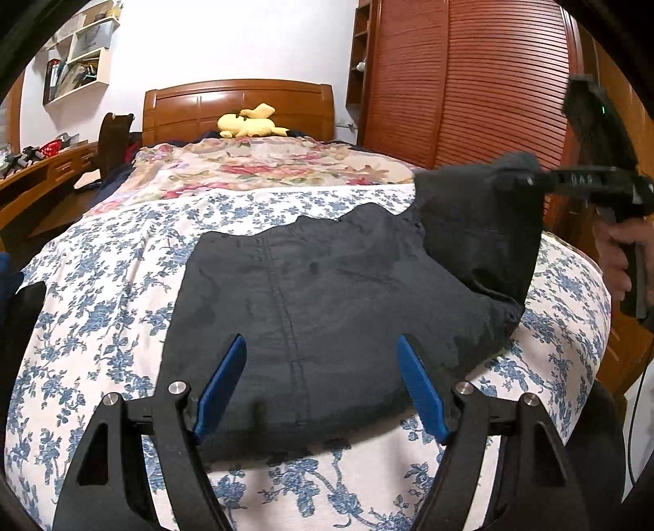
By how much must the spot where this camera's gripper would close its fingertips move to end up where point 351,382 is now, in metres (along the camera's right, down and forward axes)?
(0.020, 0.034, 0.020)

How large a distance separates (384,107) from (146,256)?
156.3 cm

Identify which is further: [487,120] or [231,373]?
[487,120]

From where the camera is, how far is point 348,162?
1057 millimetres

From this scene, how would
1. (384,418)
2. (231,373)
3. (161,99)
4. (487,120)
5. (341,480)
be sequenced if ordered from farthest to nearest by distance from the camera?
(161,99), (487,120), (384,418), (341,480), (231,373)

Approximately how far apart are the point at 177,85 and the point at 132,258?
1.669 meters

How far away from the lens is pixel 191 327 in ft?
0.603

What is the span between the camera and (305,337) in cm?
18.8

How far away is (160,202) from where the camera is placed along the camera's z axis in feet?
1.738

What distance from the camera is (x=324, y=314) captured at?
212mm

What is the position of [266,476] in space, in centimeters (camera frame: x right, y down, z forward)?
(-3.4, 12.6, 12.0)

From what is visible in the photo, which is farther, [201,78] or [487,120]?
[201,78]

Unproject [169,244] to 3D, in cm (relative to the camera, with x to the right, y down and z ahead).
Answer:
(-24.8, -5.1, 36.1)

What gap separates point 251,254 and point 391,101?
1.468m

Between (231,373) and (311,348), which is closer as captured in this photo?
(231,373)

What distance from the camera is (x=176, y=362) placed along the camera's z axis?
14.8 centimetres

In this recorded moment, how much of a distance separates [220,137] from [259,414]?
5.269 feet

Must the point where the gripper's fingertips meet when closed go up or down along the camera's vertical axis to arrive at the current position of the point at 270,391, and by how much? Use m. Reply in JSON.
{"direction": "down", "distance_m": 0.037}

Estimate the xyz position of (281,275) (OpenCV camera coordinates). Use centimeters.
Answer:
(-4.1, 0.0, 26.6)

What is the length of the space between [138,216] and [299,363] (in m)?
0.536

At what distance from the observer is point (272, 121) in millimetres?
1404

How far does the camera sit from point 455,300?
0.709ft

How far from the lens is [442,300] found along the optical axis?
219mm

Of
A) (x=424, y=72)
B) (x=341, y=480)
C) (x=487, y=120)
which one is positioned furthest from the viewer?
(x=424, y=72)

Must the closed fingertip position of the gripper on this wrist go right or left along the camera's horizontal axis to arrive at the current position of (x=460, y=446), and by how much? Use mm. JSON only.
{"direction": "right", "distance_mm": 38}

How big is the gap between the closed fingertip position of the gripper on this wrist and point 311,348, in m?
0.050

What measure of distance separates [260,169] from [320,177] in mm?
269
